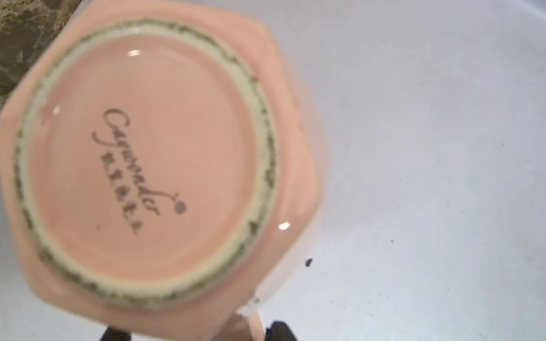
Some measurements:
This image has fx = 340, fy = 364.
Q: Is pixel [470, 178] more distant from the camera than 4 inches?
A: yes
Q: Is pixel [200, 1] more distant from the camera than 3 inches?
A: yes
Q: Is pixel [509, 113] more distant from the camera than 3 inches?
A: yes
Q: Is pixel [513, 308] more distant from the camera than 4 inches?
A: yes
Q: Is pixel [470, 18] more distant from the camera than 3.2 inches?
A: yes
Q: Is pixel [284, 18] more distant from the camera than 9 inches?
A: no
